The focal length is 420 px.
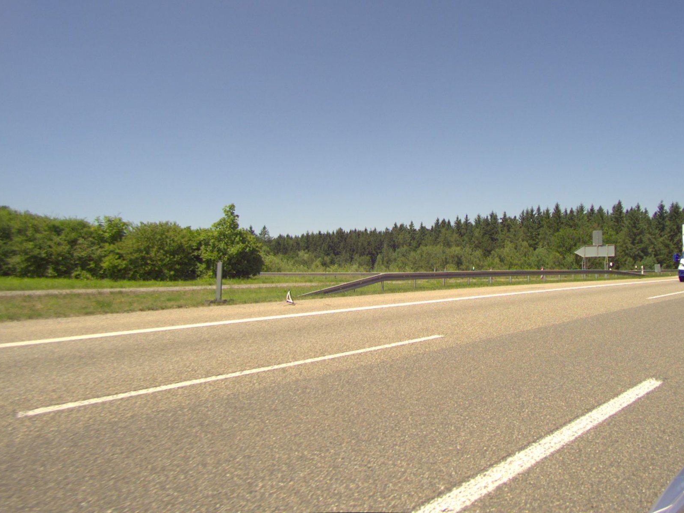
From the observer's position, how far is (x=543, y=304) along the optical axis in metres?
12.4

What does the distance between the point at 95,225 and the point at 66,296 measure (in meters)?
13.3

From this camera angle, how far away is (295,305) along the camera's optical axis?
12.4 metres

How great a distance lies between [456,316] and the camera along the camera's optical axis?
9.98 meters

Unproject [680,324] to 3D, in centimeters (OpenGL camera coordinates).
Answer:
(721, -140, -872)

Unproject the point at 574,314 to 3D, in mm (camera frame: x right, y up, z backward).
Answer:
(5730, -1387, -10213)

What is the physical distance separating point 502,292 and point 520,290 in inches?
50.0

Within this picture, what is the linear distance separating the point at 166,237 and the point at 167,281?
10.5 ft

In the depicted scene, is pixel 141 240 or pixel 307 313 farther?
pixel 141 240

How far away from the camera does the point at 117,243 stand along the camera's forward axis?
2607 centimetres

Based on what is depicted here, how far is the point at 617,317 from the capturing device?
31.6ft

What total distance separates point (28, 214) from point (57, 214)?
2976 mm

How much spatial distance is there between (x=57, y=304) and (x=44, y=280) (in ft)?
43.9

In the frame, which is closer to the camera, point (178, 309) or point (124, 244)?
point (178, 309)

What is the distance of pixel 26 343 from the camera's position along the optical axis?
725 centimetres

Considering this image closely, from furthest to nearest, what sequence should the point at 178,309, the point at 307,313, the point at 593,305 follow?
the point at 593,305, the point at 178,309, the point at 307,313

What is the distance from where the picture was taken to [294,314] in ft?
34.4

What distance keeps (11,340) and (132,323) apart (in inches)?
81.4

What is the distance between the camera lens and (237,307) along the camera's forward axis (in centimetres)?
1202

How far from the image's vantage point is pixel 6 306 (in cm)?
1184

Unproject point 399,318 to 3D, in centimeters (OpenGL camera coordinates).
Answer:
(133, -137, -965)

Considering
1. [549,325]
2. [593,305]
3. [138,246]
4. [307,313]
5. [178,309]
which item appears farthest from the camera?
[138,246]

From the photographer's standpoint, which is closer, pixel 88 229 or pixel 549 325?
pixel 549 325
